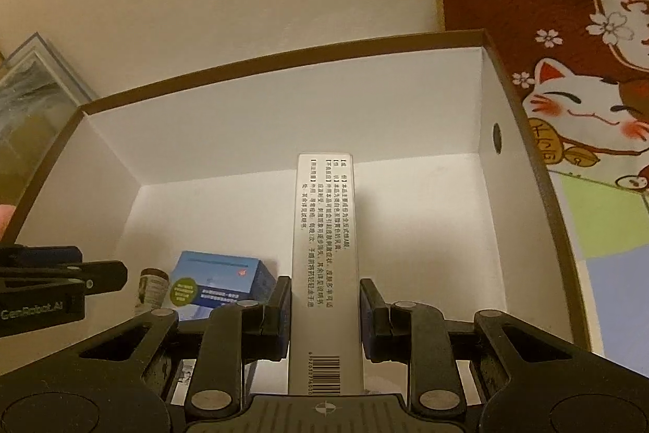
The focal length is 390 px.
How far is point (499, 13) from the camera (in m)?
0.21
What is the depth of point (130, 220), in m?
0.36
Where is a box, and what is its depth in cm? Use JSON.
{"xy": [509, 167], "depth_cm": 21.0}
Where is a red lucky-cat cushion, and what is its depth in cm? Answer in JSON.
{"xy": [602, 26], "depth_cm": 17.6}
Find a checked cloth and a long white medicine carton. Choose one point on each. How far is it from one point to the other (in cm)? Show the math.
Checked cloth: at (639, 266), depth ≈ 21.2 cm
Long white medicine carton: at (325, 251), depth ≈ 13.9 cm
Difference in the image plane ≈ 23.1 cm
Depth difference = 21.2 − 13.9 = 7.3 cm
Distance = √(difference in the image plane² + depth difference²) = √(23.1² + 7.3²) = 24.2 cm
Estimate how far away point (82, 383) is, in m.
0.05
